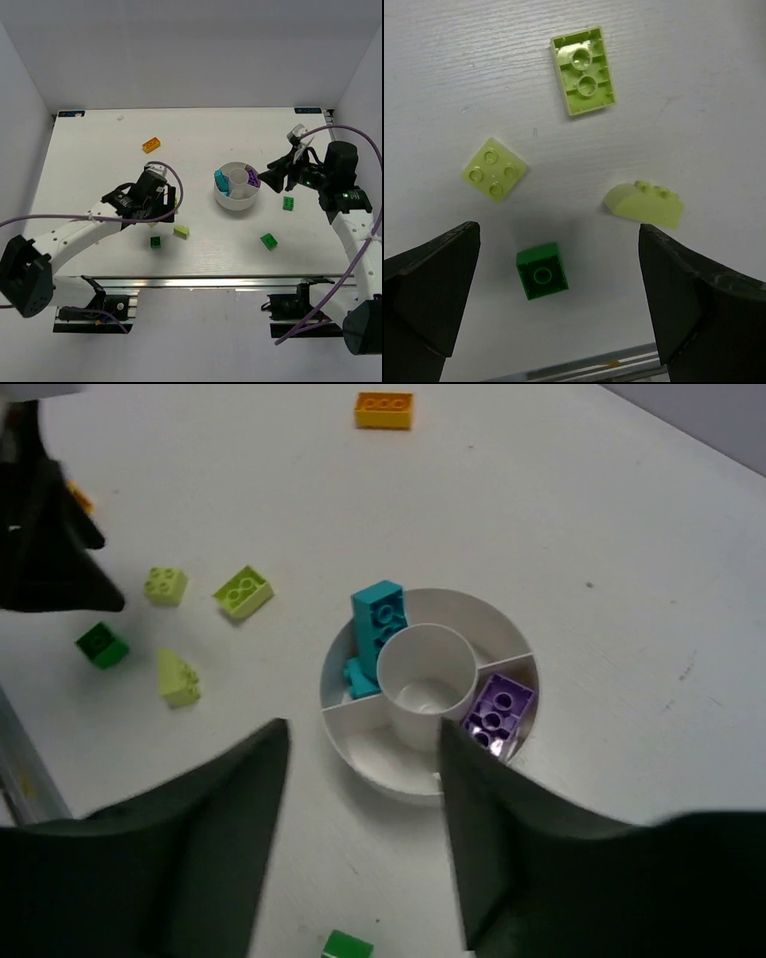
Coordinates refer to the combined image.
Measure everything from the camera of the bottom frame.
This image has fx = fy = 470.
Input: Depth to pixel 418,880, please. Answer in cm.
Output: 35.2 cm, roughly.
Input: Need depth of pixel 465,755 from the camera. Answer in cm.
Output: Pixel 465,755 sits about 11.2 cm away.
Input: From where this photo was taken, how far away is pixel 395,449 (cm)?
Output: Pixel 395,449 sits about 52.3 cm away.
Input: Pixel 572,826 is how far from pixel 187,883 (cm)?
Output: It's about 6.1 cm.
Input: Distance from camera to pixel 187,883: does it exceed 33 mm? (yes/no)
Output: Yes
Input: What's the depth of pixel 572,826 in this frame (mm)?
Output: I'd say 69 mm.
